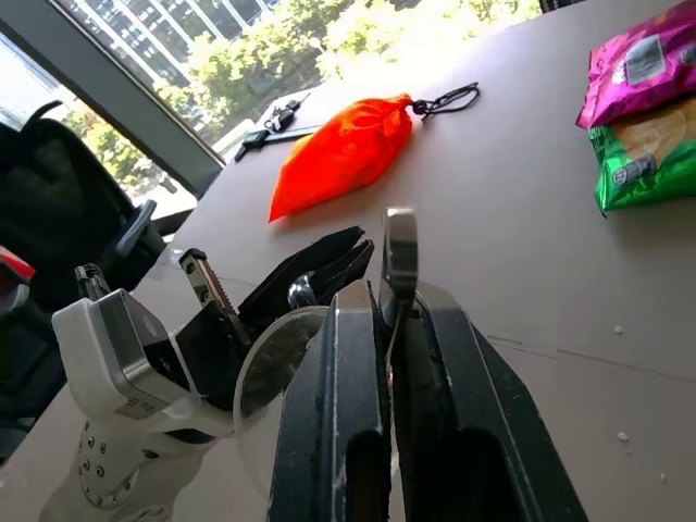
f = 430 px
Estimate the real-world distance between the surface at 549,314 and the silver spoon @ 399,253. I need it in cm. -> ~25 centimetres.
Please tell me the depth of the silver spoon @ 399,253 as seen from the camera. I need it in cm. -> ~7 centimetres.
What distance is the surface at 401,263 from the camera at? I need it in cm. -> ~7 centimetres.
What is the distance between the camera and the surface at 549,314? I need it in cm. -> ~28 centimetres.
